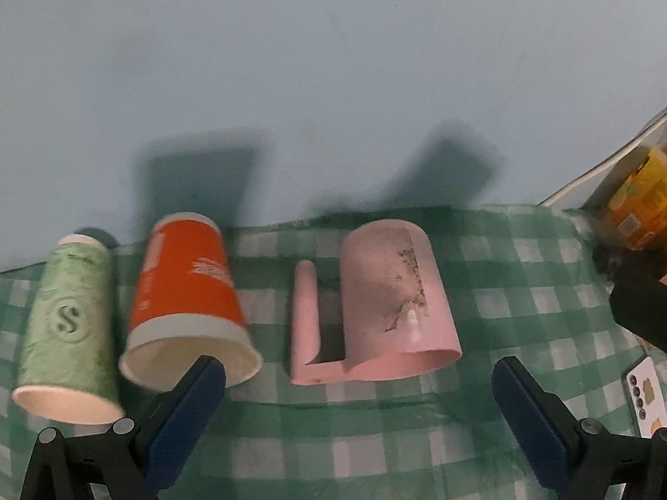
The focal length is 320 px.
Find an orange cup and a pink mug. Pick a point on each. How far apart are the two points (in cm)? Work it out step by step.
Orange cup: pixel (186, 316), depth: about 14.1 cm
Pink mug: pixel (400, 332), depth: about 16.5 cm
Difference across the image: about 10.8 cm
Depth difference = 16.5 - 14.1 = 2.4 cm
Straight-line distance = sqrt(difference across the image^2 + depth difference^2) = sqrt(10.8^2 + 2.4^2) = 11.1 cm
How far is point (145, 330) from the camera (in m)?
0.130
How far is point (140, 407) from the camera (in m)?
0.175
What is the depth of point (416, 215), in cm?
30.4
